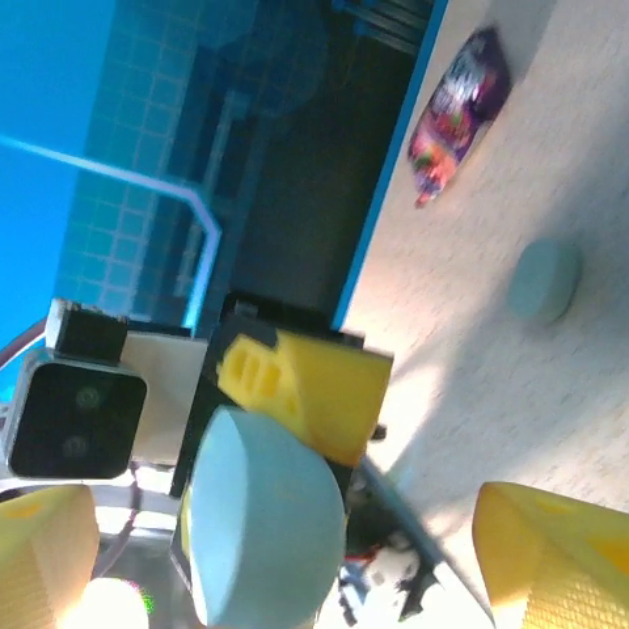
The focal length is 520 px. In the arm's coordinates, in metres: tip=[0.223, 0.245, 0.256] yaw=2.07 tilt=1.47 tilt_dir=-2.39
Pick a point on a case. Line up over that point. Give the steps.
Case: at (256, 518)
Going straight down, the gripper lands: right of the image
Offset right in the image ≈ -0.009 m
Offset up in the image ≈ 0.003 m
Image right, in the arm's axes = (cos(yaw), sin(yaw)) = (cos(2.07), sin(2.07)) = (-0.479, 0.878)
Image up, in the arm's axes = (-sin(yaw), cos(yaw)) = (-0.878, -0.479)
Move = offset right × image right + offset up × image up = -0.009 × (-0.479, 0.878) + 0.003 × (-0.878, -0.479) = (0.002, -0.009) m
Target = tip + move = (0.223, 0.245) + (0.002, -0.009) = (0.225, 0.236) m
Length of the move = √(0.002² + (-0.009)²) = 0.009 m
Lined up to begin with (within 0.02 m)? 0.009 < 0.02, so yes
